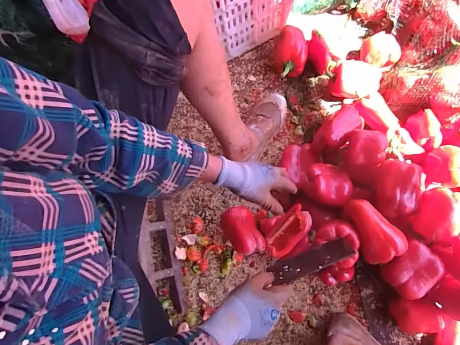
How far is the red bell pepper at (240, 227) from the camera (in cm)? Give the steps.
Edges: (231, 206), (251, 254)
Real span ≈ 11.5 cm
Apparent span = √((251 - 231)² + (254 - 206)²) = 52 px
Focal length ≈ 280 px
Depth = focal length × real span / apparent span = 280 × 11.5 / 52 = 61.9 cm
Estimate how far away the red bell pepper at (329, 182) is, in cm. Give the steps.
Edges: (306, 172), (349, 199)
Real span ≈ 11.4 cm
Apparent span = √((349 - 306)² + (199 - 172)²) = 51 px
Depth = focal length × real span / apparent span = 280 × 11.4 / 51 = 62.6 cm
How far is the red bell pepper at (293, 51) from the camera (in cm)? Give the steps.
Edges: (293, 25), (290, 77)
Real span ≈ 13.8 cm
Apparent span = √((293 - 290)² + (77 - 25)²) = 52 px
Depth = focal length × real span / apparent span = 280 × 13.8 / 52 = 74.3 cm
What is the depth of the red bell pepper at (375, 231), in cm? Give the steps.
Edges: (357, 198), (385, 263)
Real span ≈ 13.6 cm
Apparent span = √((385 - 357)² + (263 - 198)²) = 71 px
Depth = focal length × real span / apparent span = 280 × 13.6 / 71 = 53.6 cm
